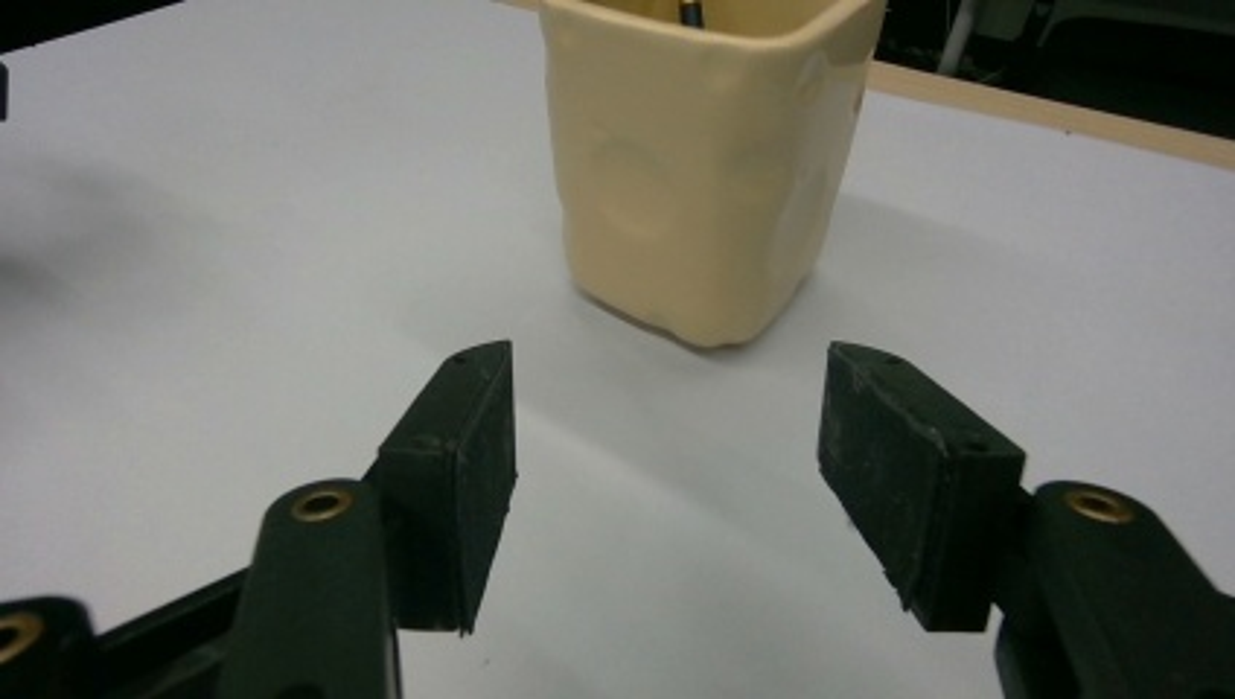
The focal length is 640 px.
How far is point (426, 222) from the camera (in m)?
0.290
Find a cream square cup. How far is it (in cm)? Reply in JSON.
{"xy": [706, 117], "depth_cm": 16.2}
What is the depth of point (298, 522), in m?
0.063
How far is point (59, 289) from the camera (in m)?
0.262
